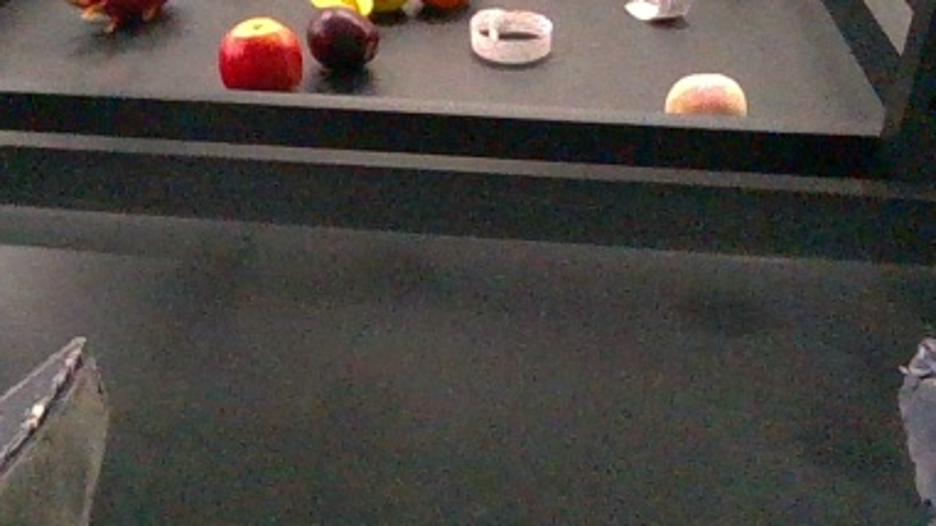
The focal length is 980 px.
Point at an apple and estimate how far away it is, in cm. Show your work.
Pixel: (261, 52)
Endpoints: (219, 54), (300, 54)
Size in the image = 300 - 219 = 81 px
Physical size ≈ 8.9 cm
Distance = focal length × physical size / size in the image = 980 × 8.9 / 81 = 107.7 cm
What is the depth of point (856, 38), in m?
1.12
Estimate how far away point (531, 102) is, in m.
1.06
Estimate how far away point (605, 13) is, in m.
1.25
